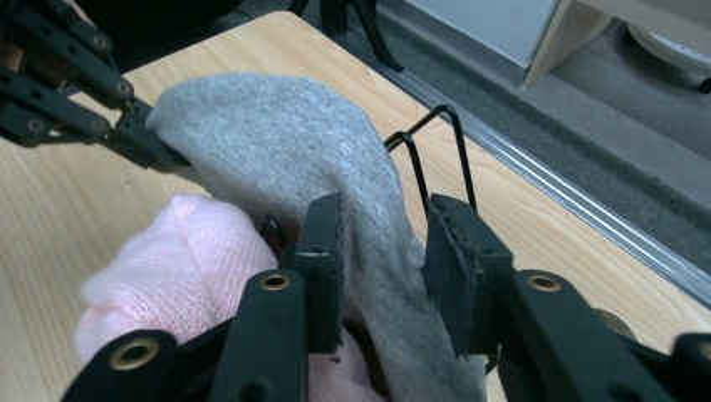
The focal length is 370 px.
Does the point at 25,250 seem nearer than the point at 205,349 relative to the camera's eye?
No

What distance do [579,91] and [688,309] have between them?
4.122 feet

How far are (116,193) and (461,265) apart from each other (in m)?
0.368

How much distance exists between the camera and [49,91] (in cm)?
15.7

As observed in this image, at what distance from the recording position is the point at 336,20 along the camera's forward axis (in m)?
1.448

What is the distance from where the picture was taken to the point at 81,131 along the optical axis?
0.164m

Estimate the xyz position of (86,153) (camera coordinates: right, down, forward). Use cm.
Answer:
(-27.9, -5.1, 37.6)

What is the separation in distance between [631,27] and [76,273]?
1.813 m

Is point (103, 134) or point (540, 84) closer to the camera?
point (103, 134)

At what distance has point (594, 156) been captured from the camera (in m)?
1.133

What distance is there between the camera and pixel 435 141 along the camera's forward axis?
387 mm

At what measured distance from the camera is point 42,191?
348mm

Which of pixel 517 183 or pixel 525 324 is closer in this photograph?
pixel 525 324

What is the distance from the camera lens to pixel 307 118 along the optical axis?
127 mm

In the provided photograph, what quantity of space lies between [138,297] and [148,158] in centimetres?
13.0

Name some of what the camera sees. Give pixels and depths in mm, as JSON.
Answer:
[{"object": "grey cloth", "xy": [277, 143], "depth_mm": 141}]

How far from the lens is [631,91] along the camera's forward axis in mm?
1303

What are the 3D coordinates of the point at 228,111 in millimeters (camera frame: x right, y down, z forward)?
(-53, -38, 154)
